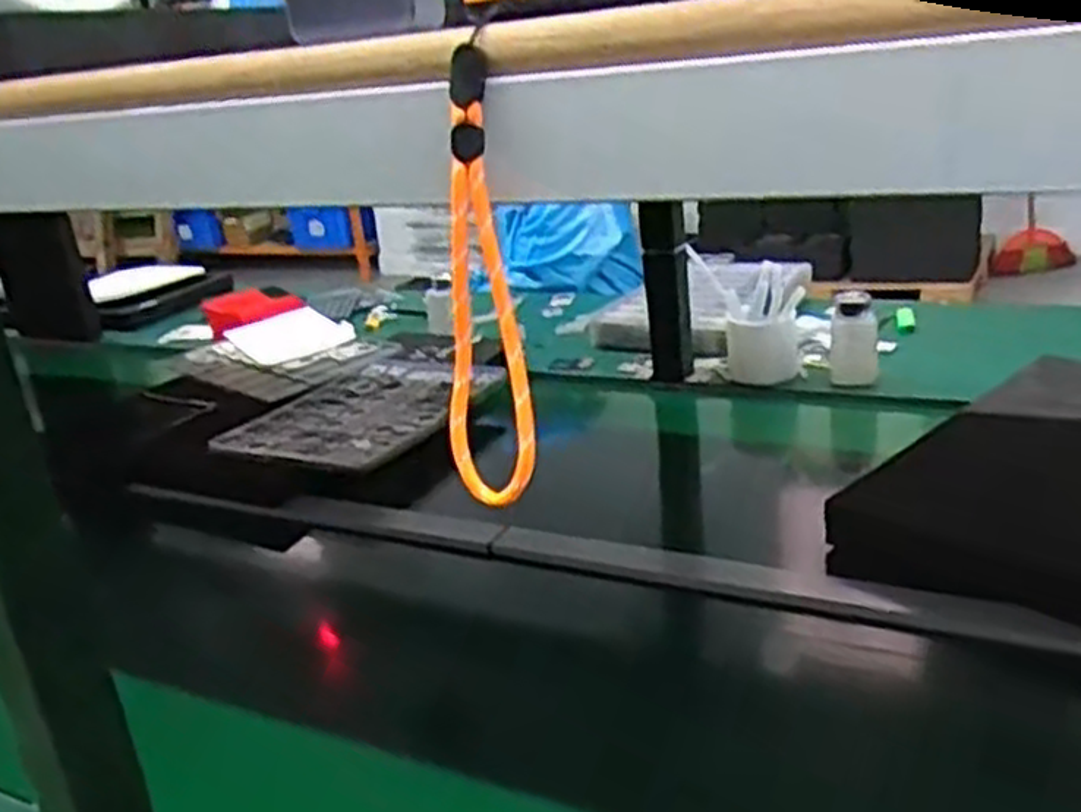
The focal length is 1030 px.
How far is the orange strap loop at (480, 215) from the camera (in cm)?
34.0
